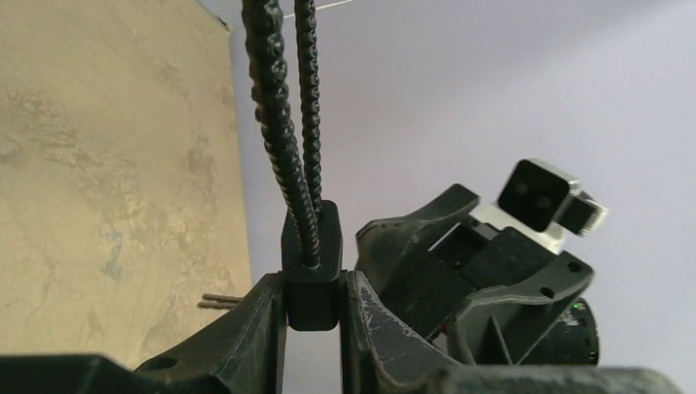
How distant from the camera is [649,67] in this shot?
716 mm

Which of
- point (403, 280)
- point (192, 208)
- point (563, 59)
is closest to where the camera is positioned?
point (403, 280)

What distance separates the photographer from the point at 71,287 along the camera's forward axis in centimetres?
39.5

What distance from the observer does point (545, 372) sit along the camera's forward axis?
0.033m

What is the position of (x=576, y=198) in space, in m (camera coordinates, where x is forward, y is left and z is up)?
(0.279, -0.151, -0.001)

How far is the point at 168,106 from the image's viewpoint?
604 mm

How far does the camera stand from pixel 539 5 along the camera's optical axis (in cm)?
76.9

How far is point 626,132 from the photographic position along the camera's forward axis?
0.712 meters

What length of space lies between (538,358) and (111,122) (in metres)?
0.499

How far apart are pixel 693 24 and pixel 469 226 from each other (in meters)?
0.715

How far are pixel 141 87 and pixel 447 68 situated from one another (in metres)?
0.529

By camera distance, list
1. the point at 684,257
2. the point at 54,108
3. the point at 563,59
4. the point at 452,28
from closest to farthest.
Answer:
the point at 54,108 < the point at 684,257 < the point at 563,59 < the point at 452,28

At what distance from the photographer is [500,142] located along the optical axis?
0.755 m

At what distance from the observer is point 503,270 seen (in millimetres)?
261

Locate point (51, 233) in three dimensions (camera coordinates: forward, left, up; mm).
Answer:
(383, 280, -34)

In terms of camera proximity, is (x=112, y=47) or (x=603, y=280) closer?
(x=112, y=47)

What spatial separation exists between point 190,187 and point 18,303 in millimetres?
308

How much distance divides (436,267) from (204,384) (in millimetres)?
229

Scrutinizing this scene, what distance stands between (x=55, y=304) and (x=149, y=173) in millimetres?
208

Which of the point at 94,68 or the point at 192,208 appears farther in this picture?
the point at 192,208

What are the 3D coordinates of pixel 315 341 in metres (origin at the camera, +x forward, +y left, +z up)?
(0.797, 0.062, -0.279)

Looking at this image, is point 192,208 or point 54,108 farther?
point 192,208

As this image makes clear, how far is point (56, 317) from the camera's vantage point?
14.75 inches
